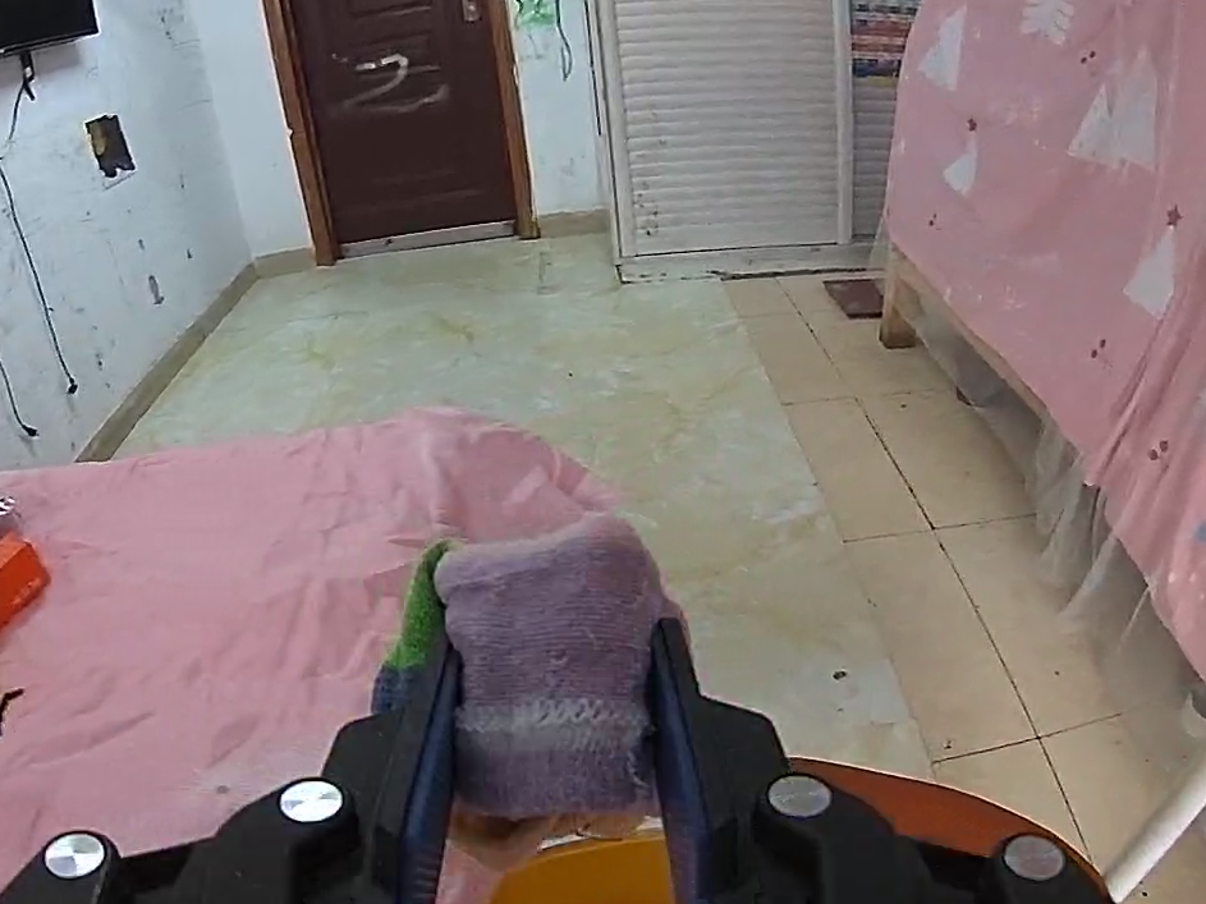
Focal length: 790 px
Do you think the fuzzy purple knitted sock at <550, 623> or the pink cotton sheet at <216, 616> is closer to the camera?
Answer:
The fuzzy purple knitted sock, it seems.
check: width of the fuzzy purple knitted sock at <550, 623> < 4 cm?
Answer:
Yes.
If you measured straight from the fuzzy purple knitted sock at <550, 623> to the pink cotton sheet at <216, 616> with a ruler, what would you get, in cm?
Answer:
I'd say 22.0 cm.
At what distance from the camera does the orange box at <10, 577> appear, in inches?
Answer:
It's about 11.5 in away.
